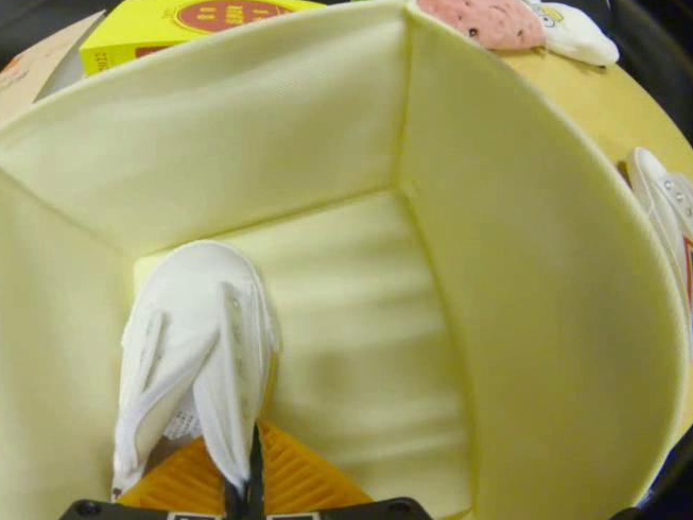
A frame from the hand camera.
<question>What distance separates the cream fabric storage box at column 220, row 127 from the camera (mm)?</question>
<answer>Approx. 118 mm.</answer>
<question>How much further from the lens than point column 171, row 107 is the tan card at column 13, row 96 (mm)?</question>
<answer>Approx. 56 mm.</answer>
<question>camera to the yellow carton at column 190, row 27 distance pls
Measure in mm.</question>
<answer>Approx. 203 mm.</answer>
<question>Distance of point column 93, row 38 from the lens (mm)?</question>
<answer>Approx. 166 mm.</answer>
